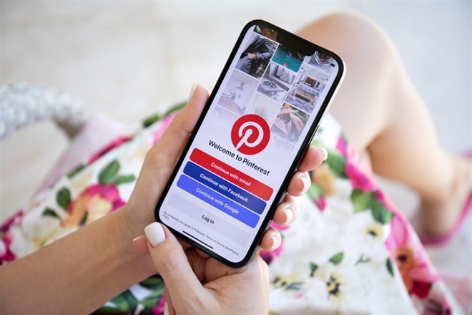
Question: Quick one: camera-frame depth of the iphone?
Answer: 42.1cm

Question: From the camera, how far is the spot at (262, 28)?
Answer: 42.0cm

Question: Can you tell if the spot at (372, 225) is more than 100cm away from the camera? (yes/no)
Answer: no

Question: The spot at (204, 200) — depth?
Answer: 42.8cm

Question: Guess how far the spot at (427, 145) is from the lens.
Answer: 60.5cm

